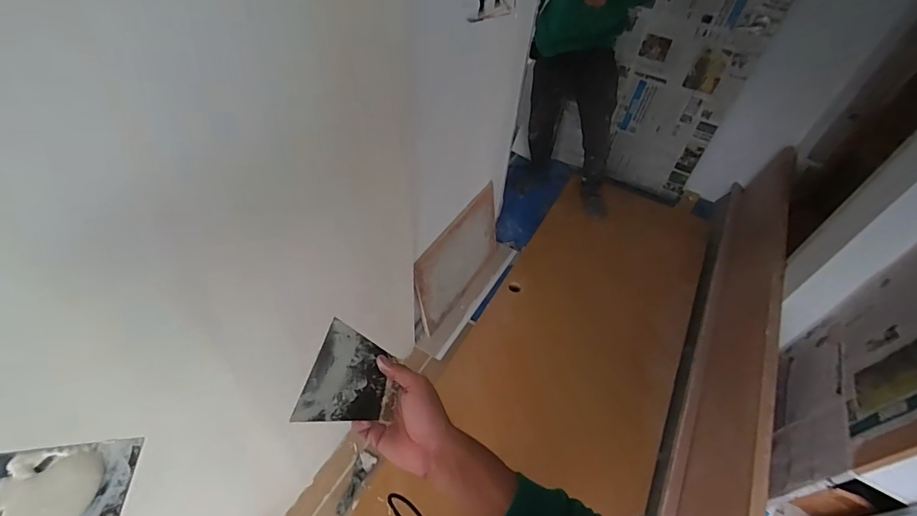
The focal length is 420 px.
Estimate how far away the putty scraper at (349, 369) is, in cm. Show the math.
Edge pixels: (302, 389), (396, 390)
Real span ≈ 10.7 cm
Span in pixels = √((396 − 302)² + (390 − 389)²) = 94 px
Depth = focal length × real span / span in pixels = 420 × 10.7 / 94 = 47.8 cm
